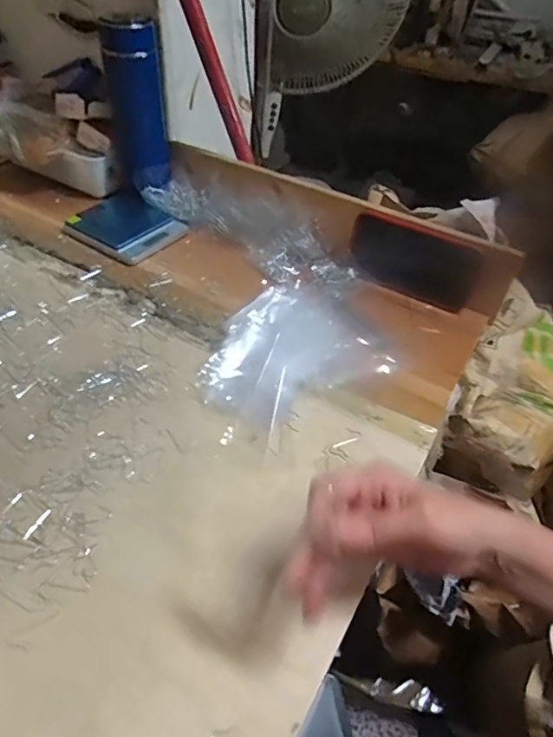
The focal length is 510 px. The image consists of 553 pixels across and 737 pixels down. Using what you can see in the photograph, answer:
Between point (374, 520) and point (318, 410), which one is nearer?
point (374, 520)

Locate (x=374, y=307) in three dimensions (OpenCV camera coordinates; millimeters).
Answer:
(113, -70, 584)

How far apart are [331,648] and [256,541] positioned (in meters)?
0.088

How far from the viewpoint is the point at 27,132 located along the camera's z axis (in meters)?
0.670

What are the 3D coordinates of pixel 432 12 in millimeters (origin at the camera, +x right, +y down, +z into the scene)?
(522, -1192, 1683)

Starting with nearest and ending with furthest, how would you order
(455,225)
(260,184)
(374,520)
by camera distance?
(374,520)
(260,184)
(455,225)

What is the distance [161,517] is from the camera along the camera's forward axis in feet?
1.308

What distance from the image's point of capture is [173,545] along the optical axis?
0.382m

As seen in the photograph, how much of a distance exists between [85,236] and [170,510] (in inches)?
16.09

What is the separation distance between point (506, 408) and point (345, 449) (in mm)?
386

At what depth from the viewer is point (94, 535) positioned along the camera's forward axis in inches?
15.21

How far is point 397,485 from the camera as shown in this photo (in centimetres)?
31.3

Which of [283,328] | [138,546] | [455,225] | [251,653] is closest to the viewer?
[251,653]

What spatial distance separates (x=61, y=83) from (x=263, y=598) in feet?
2.378

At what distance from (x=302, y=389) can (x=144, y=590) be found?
23.0 centimetres

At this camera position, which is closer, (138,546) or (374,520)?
(374,520)

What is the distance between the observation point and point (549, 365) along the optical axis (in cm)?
75.7

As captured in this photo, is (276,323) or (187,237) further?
(187,237)

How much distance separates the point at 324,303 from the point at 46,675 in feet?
1.375

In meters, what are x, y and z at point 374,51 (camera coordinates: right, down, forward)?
(0.200, -0.648, 1.032)

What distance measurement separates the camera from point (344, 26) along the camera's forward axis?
3.140 ft

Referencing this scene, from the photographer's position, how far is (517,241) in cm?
205.6

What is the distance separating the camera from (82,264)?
622 millimetres
